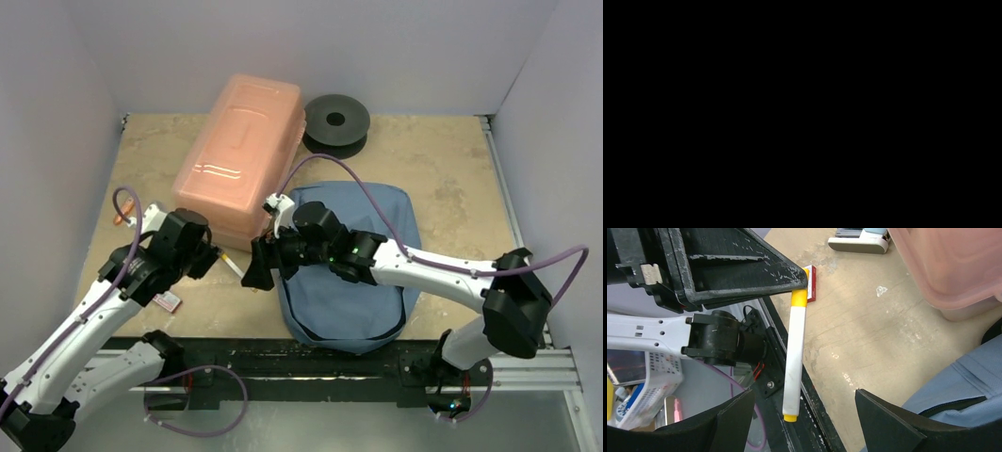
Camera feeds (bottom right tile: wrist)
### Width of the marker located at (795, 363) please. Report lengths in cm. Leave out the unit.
1.2

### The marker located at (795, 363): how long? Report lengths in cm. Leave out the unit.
10.5

